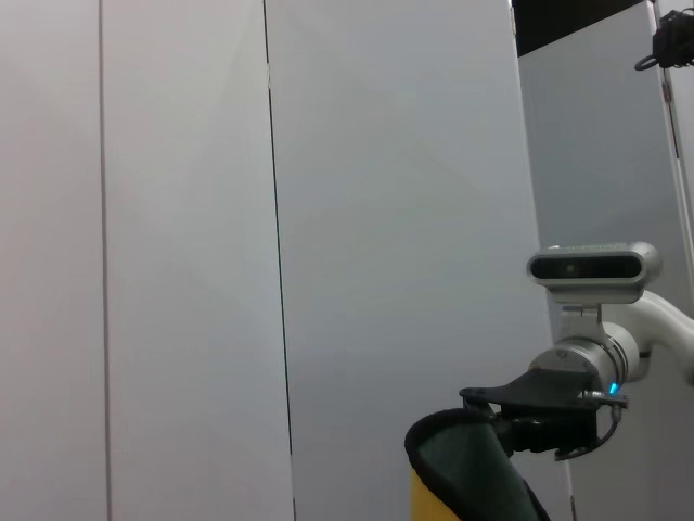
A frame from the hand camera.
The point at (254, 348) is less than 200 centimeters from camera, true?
yes
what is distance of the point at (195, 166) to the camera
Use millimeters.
851 millimeters
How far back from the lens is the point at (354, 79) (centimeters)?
103.2 centimeters
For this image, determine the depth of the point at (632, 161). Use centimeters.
135.3 centimeters
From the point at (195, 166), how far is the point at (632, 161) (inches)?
36.7 inches
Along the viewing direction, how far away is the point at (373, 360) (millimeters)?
955 millimeters
